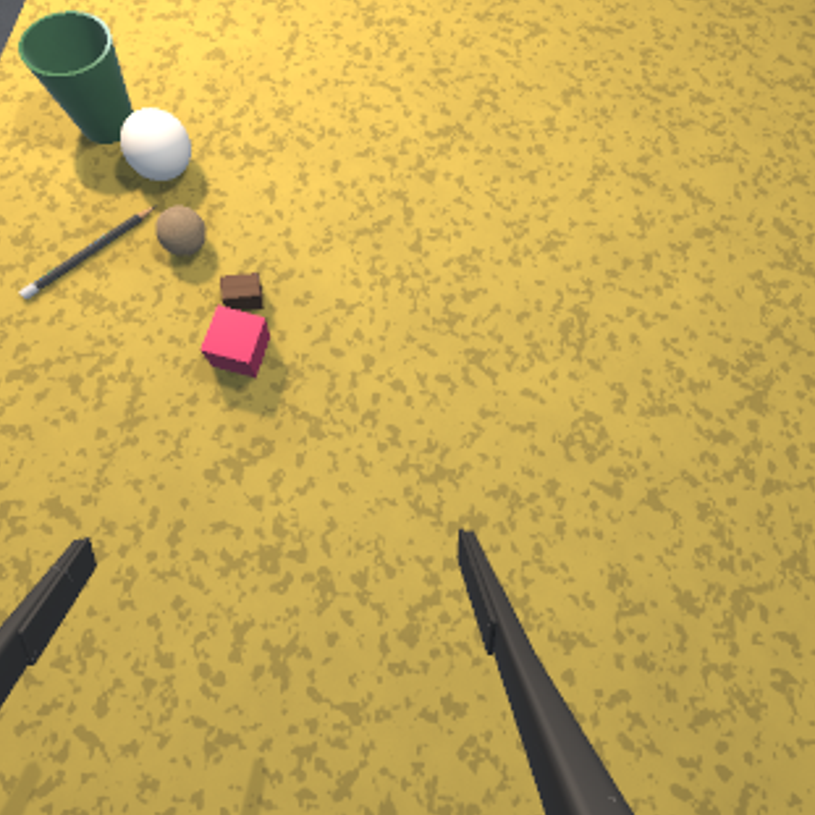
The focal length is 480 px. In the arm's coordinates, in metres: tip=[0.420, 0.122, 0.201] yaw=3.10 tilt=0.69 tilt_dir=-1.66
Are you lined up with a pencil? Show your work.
Pencil: at (85, 255)
Spot straight below the gripper: (308, 534)
Offset right in the image: about -0.186 m
Offset up in the image: about 0.223 m
Image right, in the arm's axes = (cos(yaw), sin(yaw)) = (cos(3.10), sin(3.10)) = (-0.999, 0.042)
Image up, in the arm's axes = (-sin(yaw), cos(yaw)) = (-0.042, -0.999)
Move = offset right * image right + offset up * image up = -0.186 * (-0.999, 0.042) + 0.223 * (-0.042, -0.999) = (0.176, -0.231) m
Target = tip + move = (0.420, 0.122) + (0.176, -0.231) = (0.596, -0.109) m
Distance to move = sqrt(0.176^2 + (-0.231)^2) = 0.290 m
Lined up (within 0.02 m)? 0.290 >= 0.02, so no
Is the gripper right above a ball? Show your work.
Ball: at (182, 231)
Spot straight below the gripper: (308, 534)
Offset right in the image: about -0.099 m
Offset up in the image: about 0.227 m
Image right, in the arm's axes = (cos(yaw), sin(yaw)) = (cos(3.10), sin(3.10)) = (-0.999, 0.042)
Image up, in the arm's axes = (-sin(yaw), cos(yaw)) = (-0.042, -0.999)
Move = offset right * image right + offset up * image up = -0.099 * (-0.999, 0.042) + 0.227 * (-0.042, -0.999) = (0.089, -0.231) m
Target = tip + move = (0.420, 0.122) + (0.089, -0.231) = (0.509, -0.109) m
Distance to move = sqrt(0.089^2 + (-0.231)^2) = 0.248 m
Lined up (within 0.02 m)? 0.248 >= 0.02, so no
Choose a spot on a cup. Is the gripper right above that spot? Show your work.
Cup: at (79, 90)
Spot straight below the gripper: (308, 534)
Offset right in the image: about -0.181 m
Offset up in the image: about 0.339 m
Image right, in the arm's axes = (cos(yaw), sin(yaw)) = (cos(3.10), sin(3.10)) = (-0.999, 0.042)
Image up, in the arm's axes = (-sin(yaw), cos(yaw)) = (-0.042, -0.999)
Move = offset right * image right + offset up * image up = -0.181 * (-0.999, 0.042) + 0.339 * (-0.042, -0.999) = (0.167, -0.346) m
Target = tip + move = (0.420, 0.122) + (0.167, -0.346) = (0.587, -0.224) m
Distance to move = sqrt(0.167^2 + (-0.346)^2) = 0.384 m
Lined up (within 0.02 m)? 0.384 >= 0.02, so no
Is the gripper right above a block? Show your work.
Block: at (242, 292)
Spot straight below the gripper: (308, 534)
Offset right in the image: about -0.052 m
Offset up in the image: about 0.180 m
Image right, in the arm's axes = (cos(yaw), sin(yaw)) = (cos(3.10), sin(3.10)) = (-0.999, 0.042)
Image up, in the arm's axes = (-sin(yaw), cos(yaw)) = (-0.042, -0.999)
Move = offset right * image right + offset up * image up = -0.052 * (-0.999, 0.042) + 0.180 * (-0.042, -0.999) = (0.044, -0.182) m
Target = tip + move = (0.420, 0.122) + (0.044, -0.182) = (0.464, -0.060) m
Distance to move = sqrt(0.044^2 + (-0.182)^2) = 0.187 m
Lined up (within 0.02 m)? 0.187 >= 0.02, so no
